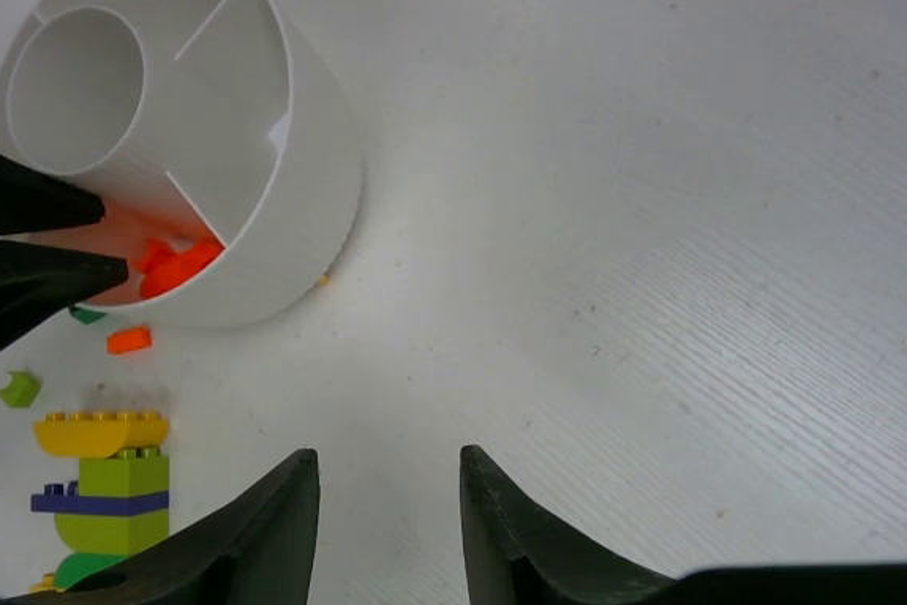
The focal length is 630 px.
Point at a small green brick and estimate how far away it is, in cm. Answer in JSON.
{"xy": [139, 471], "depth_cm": 31.8}
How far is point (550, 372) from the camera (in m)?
0.282
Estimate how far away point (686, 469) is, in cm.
26.4
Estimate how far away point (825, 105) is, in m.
0.255
